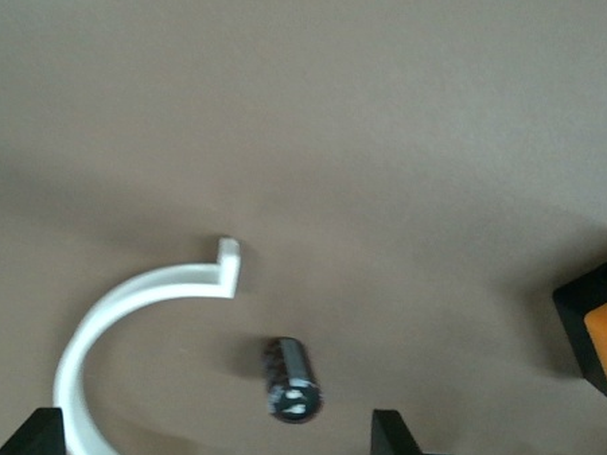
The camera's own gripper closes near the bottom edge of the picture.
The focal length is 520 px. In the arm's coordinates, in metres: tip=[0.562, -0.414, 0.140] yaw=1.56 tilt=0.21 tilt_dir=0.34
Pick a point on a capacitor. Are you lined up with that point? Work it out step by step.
Capacitor: pixel (295, 400)
Spot straight below the gripper: (213, 295)
Error right in the image ~ 0.042 m
Error up in the image ~ -0.055 m
Image right, in the arm's axes = (cos(yaw), sin(yaw)) = (cos(1.56), sin(1.56)) = (0.011, 1.000)
Image up, in the arm's axes = (-sin(yaw), cos(yaw)) = (-1.000, 0.011)
Move = error right * image right + error up * image up = 0.042 * (0.011, 1.000) + (-0.055) * (-1.000, 0.011) = (0.055, 0.041) m
Target = tip + move = (0.562, -0.414) + (0.055, 0.041) = (0.617, -0.373) m
Distance to move = sqrt(0.055**2 + 0.041**2) = 0.069 m
Lined up (within 0.02 m)? 0.069 >= 0.02, so no
